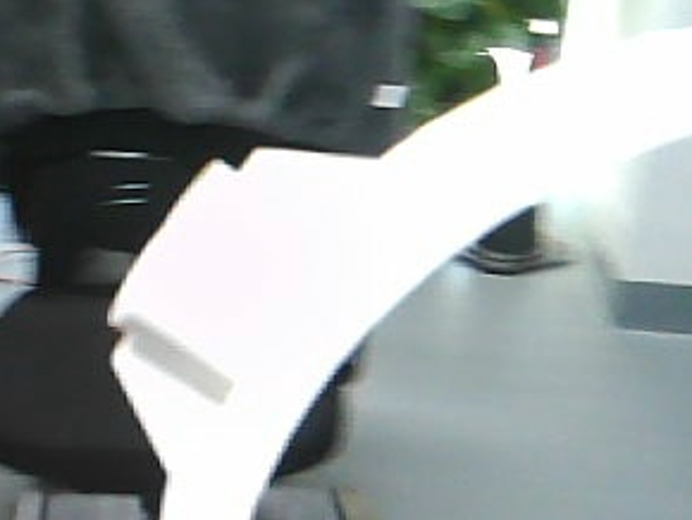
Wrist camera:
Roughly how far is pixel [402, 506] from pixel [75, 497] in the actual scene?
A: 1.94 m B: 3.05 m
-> A
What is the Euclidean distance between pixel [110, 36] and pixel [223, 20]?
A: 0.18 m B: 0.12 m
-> B
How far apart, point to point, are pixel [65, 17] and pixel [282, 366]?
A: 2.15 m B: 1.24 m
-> B
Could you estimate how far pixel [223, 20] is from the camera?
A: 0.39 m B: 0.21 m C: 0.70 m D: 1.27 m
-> D
